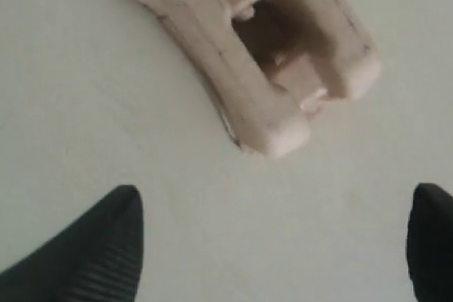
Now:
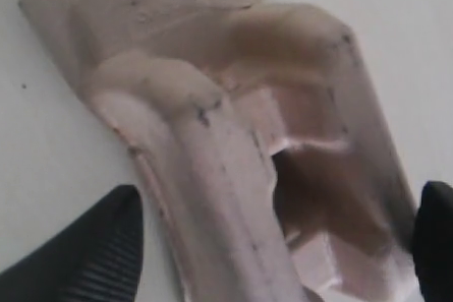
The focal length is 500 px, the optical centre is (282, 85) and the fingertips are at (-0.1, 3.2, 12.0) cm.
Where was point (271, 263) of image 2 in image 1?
[236, 64]
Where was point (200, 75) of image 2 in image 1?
out of view
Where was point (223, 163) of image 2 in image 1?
[184, 0]
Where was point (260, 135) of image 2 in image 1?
out of view
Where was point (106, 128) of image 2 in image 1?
[137, 5]
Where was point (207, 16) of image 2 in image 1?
out of view
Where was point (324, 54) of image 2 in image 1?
out of view
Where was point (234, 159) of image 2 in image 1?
out of view
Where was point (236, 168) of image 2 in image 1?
[195, 3]
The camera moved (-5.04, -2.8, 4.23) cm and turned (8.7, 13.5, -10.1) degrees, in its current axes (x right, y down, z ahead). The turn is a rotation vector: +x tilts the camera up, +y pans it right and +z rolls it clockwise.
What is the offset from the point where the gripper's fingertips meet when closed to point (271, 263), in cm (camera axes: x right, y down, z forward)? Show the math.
Match in image 1: (236, 64)
Lens distortion: small
With the camera's turn undone = (236, 64) rotated by (-8.7, -13.5, 10.1) degrees = (110, 122)
Parallax in x = 110 − 271 = -161 px
Pixels from centre = 110 − 282 = -172 px
Depth = (focal length × move right − pixels from centre × move ahead) ÷ parallax = (500 × (-5.04) − (-172) × 4.23) ÷ (-161) = (-2520 − (-727.56)) ÷ (-161) = -1792.44 ÷ (-161) = 11.1 cm
Right of the camera = (x − centre x) × depth ÷ focal length = (271 − 282) × 11.1 ÷ 500 = -0.2 cm
Down from the camera = (y − centre y) × depth ÷ focal length = (263 − 85) × 11.1 ÷ 500 = 4.0 cm
From the fingertips = (right, down, depth) − fingertips = (-0.2, 4.0, 11.1) − (-0.1, 3.2, 12.0) = (-0.1, 0.8, -0.9) cm
Between the fingers? yes
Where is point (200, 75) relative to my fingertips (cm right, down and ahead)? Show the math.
Match in image 1: out of view, so can't triangulate
Estimated depth ≈ 11.1 cm
Right of the camera = (x − centre x) × depth ÷ focal length = (200 − 282) × 11.1 ÷ 500 = -1.8 cm
Down from the camera = (y − centre y) × depth ÷ focal length = (75 − 85) × 11.1 ÷ 500 = -0.2 cm
From the fingertips = (right, down, depth) − fingertips = (-1.8, -0.2, 11.1) − (-0.1, 3.2, 12.0) = (-1.7, -3.4, -0.9) cm
Between the fingers? no
